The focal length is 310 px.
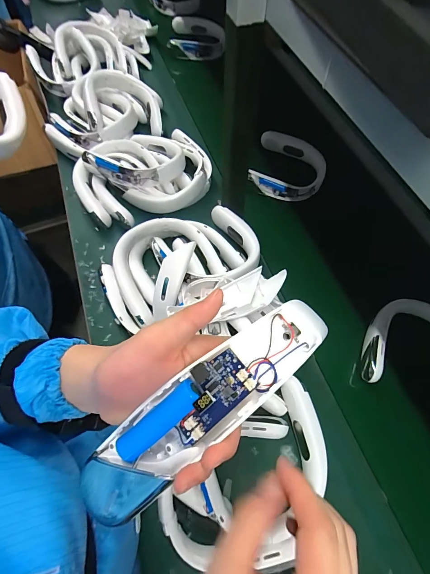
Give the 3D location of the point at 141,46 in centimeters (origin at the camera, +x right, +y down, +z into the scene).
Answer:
(-25.0, -82.7, 105.9)

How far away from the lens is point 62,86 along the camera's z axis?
2.924 ft

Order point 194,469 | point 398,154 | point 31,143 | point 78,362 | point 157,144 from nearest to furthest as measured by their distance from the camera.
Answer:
point 194,469 < point 78,362 < point 398,154 < point 157,144 < point 31,143

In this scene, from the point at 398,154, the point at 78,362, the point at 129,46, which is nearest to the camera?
the point at 78,362

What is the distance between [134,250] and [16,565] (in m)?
0.506

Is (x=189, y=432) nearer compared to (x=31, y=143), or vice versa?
(x=189, y=432)

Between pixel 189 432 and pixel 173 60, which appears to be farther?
pixel 173 60

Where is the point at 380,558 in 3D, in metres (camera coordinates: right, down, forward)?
(0.248, 0.404, 0.456)

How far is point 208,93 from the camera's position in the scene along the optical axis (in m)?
1.056

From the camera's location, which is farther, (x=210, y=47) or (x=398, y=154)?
(x=210, y=47)

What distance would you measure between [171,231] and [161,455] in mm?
513

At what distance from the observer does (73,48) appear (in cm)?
95.7

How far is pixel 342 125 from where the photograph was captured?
758 mm

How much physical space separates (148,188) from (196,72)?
65.6cm

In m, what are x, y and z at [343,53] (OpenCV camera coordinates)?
(0.122, -0.221, 0.278)

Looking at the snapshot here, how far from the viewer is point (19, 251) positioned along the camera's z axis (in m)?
0.715

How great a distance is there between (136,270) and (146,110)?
0.520 metres

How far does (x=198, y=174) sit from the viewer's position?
2.300 feet

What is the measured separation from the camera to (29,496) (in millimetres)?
212

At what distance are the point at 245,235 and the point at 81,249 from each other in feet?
1.206

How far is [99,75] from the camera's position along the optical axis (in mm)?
841

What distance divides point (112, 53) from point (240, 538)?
47.17 inches

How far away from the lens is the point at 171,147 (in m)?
0.761
